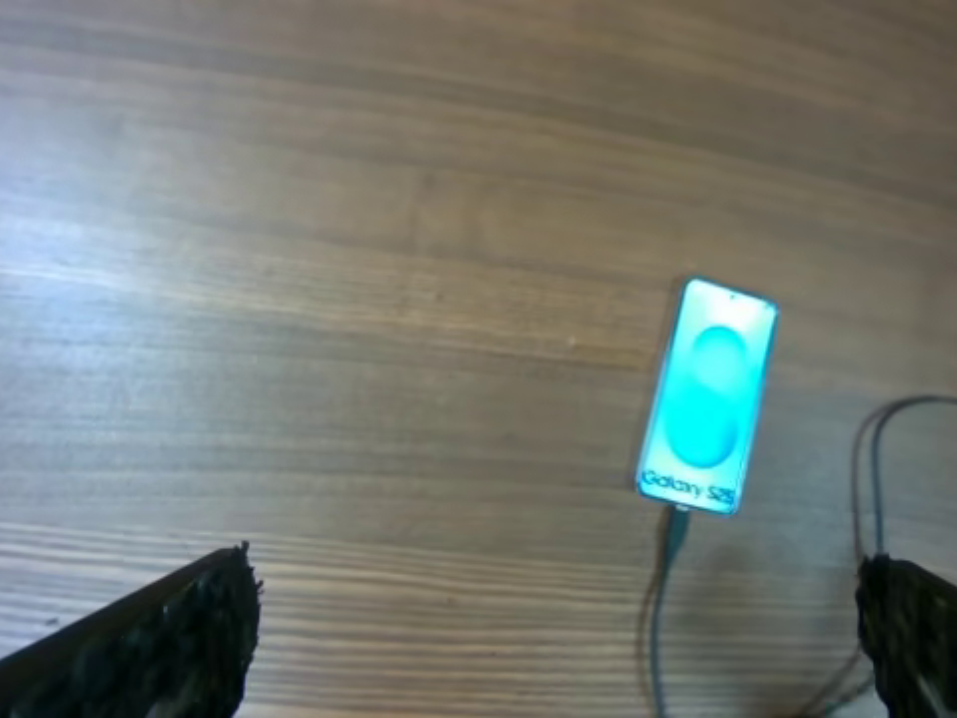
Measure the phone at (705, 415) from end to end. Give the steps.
Actual size ~ 14.6 cm
Edges: (684, 505), (735, 290)
Size in pixels = sqrt((735 - 684)**2 + (505 - 290)**2) = 221 px
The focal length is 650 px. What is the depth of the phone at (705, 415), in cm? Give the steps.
Distance from the camera = focal length * actual size / size in pixels = 650 * 14.6 / 221 = 42.9 cm
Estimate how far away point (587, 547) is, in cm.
40.5
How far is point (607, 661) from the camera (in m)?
0.404
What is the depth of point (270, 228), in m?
0.371
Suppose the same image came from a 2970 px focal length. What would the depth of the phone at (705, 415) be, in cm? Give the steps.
Distance from the camera = focal length * actual size / size in pixels = 2970 * 14.6 / 221 = 196.2 cm
